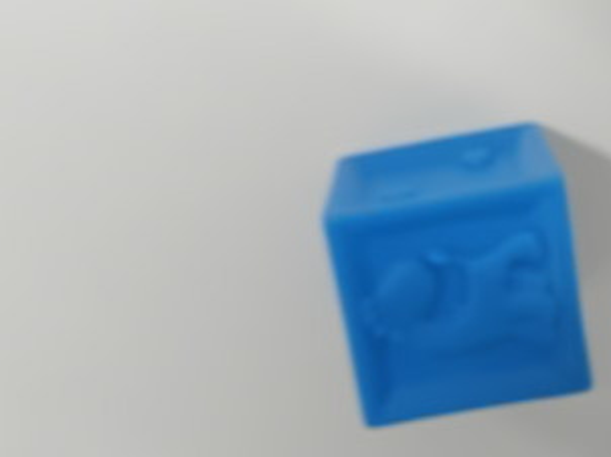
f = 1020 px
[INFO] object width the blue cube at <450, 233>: 5.2 cm.
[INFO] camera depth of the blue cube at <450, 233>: 22.6 cm.
